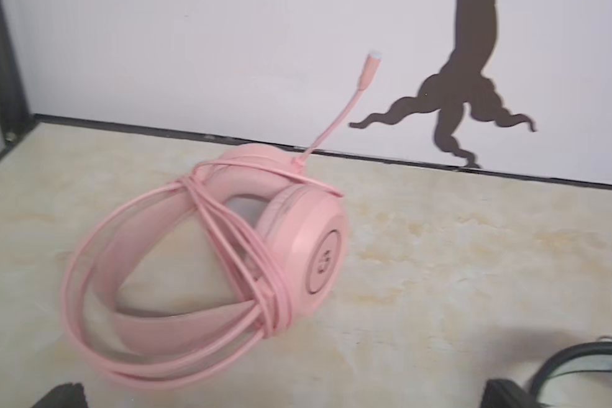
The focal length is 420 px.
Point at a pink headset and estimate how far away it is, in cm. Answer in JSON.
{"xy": [283, 256], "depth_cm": 29.6}
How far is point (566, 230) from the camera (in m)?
0.479
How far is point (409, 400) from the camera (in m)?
0.307
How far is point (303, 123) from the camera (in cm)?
58.0
